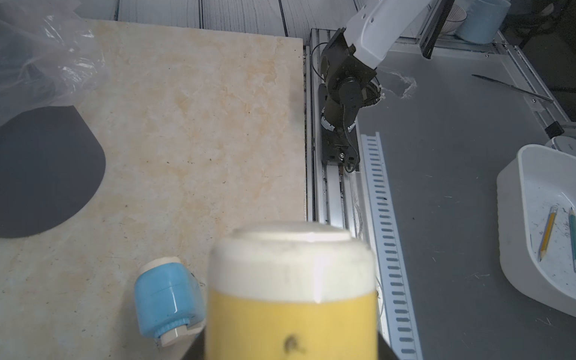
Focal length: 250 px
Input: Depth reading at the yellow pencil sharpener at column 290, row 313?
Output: ~2.2 inches
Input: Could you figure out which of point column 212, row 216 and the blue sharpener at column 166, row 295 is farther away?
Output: point column 212, row 216
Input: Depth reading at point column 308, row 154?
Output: ~18.3 inches
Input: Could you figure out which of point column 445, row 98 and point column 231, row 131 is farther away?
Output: point column 445, row 98
